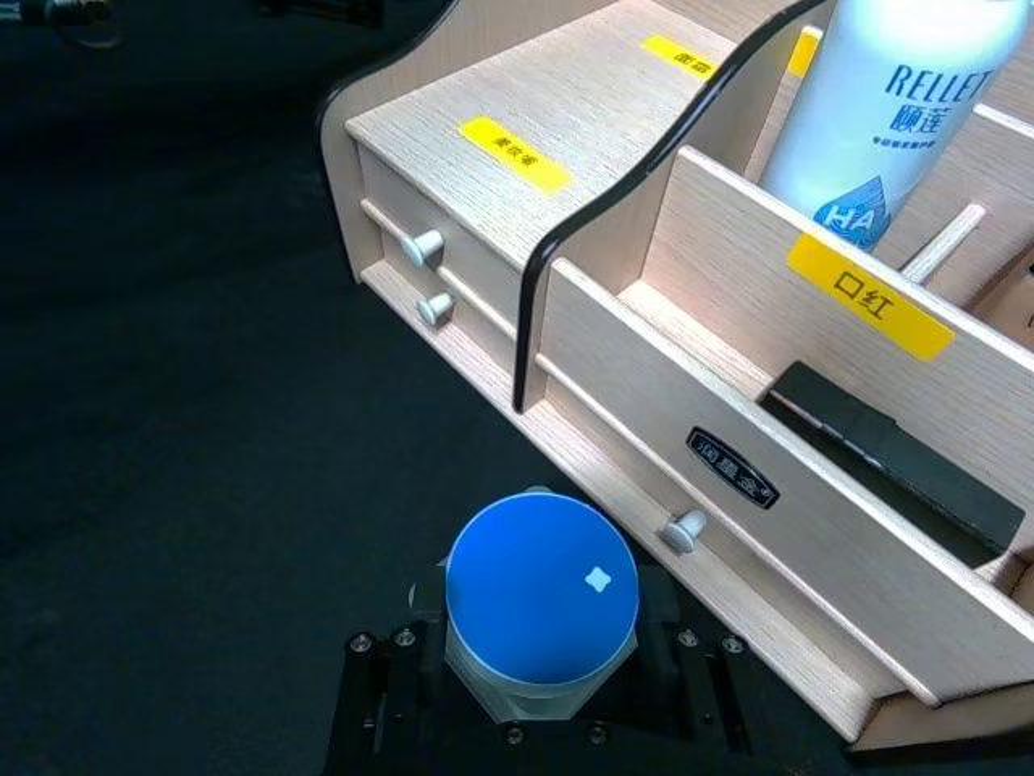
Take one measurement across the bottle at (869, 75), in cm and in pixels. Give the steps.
Physical span: about 4.3 cm
Endpoints: (822, 42), (954, 134)
Apparent span = sqrt((954 - 822)^2 + (134 - 42)^2) = 161 px
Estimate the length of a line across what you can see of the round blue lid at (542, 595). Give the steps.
Physical span: about 4.9 cm
Endpoints: (542, 493), (542, 684)
Apparent span = 684 - 493 = 191 px
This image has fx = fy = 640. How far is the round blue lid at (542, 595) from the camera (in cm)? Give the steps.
Depth = focal length * physical span / apparent span = 640 * 4.9 / 191 = 16.4 cm
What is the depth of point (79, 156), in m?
0.355
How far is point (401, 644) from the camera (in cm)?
13.7
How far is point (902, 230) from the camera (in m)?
0.224
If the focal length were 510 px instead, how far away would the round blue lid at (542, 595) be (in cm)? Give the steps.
Depth = focal length * physical span / apparent span = 510 * 4.9 / 191 = 13.1 cm
